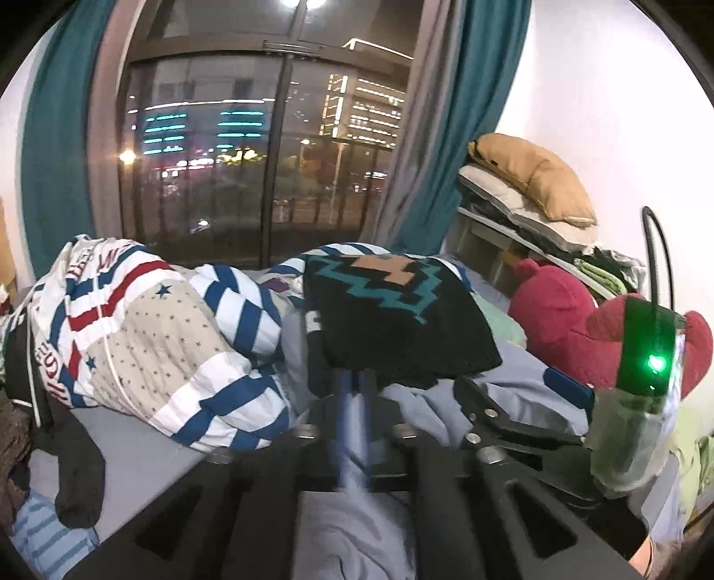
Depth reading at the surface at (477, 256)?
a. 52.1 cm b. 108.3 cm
b.

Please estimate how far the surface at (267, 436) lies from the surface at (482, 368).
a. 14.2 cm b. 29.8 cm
b.

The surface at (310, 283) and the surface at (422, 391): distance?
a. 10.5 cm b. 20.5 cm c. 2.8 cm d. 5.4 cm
b.

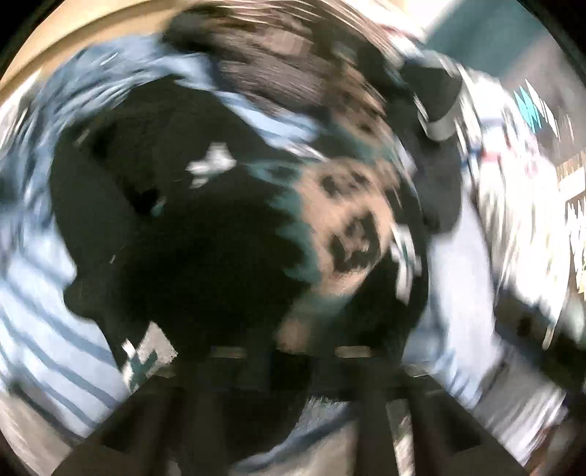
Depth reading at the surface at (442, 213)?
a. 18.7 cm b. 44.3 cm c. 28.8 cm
c.

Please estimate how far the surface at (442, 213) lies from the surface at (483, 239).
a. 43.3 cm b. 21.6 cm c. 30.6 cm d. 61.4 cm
b.

